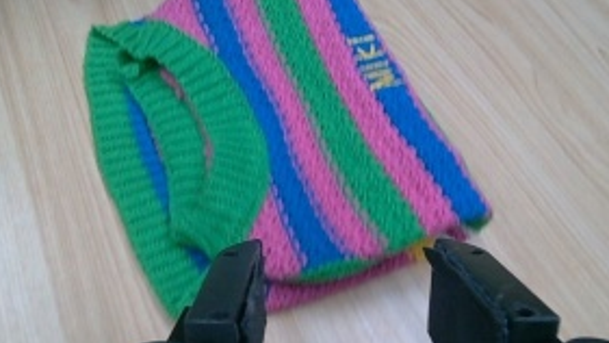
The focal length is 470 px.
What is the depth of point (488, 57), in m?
0.28
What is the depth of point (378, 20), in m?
0.28
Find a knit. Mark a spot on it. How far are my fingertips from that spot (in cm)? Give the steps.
Where the fingertips would meet: pixel (346, 270), depth ≈ 11.2 cm
Knit: pixel (269, 140), depth ≈ 19.3 cm
Ahead = object depth − fingertip depth = 19.3 − 11.2 = 8.1 cm
Right of the fingertips ≈ -2.5 cm
Down from the fingertips ≈ -4.8 cm
Straight-line distance = √(ahead² + right² + down²) = √(8.1² + (-2.5)² + (-4.8)²) = 9.7 cm
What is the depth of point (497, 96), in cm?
26.2
